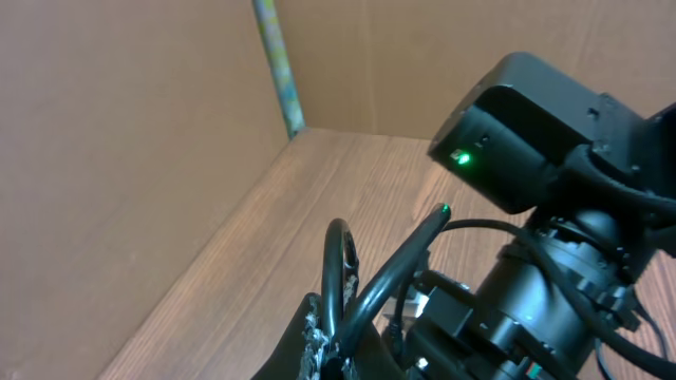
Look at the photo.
Question: Of the two, the surface at x=209, y=320 and the surface at x=20, y=108, which is closest to the camera? Tell me briefly.
Answer: Looks like the surface at x=20, y=108.

Question: The surface at x=448, y=168 is how far from the surface at x=20, y=108? Answer in a sentence.
Answer: The distance is about 47.9cm.

Question: Given the surface at x=448, y=168 and the surface at x=141, y=264, return the one farther from the camera. Answer in a sentence.
Answer: The surface at x=141, y=264 is deeper.

Question: What's the distance to the surface at x=85, y=272 from the camera position? Tell me briefly.
Answer: 48.6cm.

Question: How far from the camera would you say the surface at x=457, y=322 is? Answer in a sentence.
Answer: That's 15.0cm.

Question: 120cm: is the surface at x=370, y=240 farther than that from the camera? Write 1 for yes and 0 for no.
Answer: 0

Question: How far do you reckon the surface at x=370, y=240 is from the surface at x=85, y=272? Tell me briefly.
Answer: Around 44.8cm, point to point.

